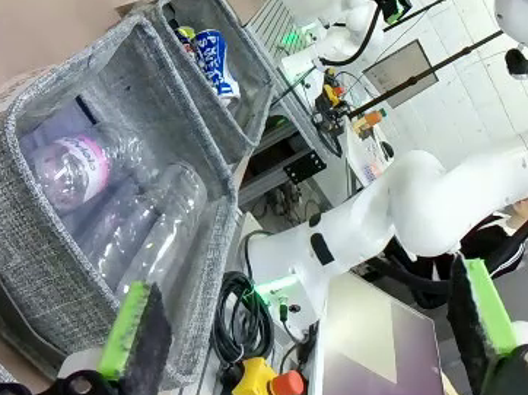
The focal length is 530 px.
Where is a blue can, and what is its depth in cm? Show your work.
Pixel: (210, 40)
Opposite edges: (206, 29), (228, 102)
Span in pixels = sqrt((228 - 206)**2 + (102 - 29)**2) = 76 px
True span ~ 11.8 cm
Distance from the camera = focal length * true span / span in pixels = 530 * 11.8 / 76 = 82.3 cm
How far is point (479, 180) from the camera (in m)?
0.813
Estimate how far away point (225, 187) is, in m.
0.564
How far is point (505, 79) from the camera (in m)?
3.384
